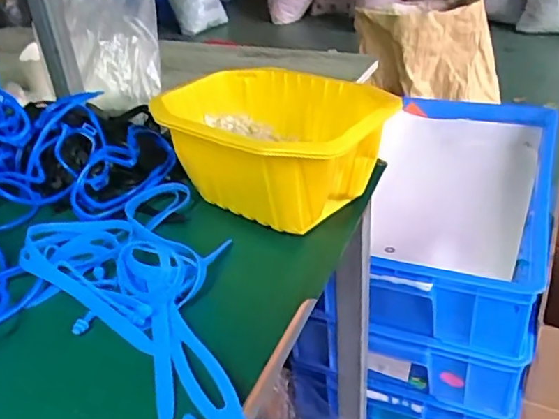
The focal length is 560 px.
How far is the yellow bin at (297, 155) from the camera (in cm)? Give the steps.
Edges: (148, 105), (402, 105)
Actual size ≈ 27.4 cm
Size in the image = 402 - 148 = 254 px
Distance = focal length × actual size / size in the image = 560 × 27.4 / 254 = 60.4 cm
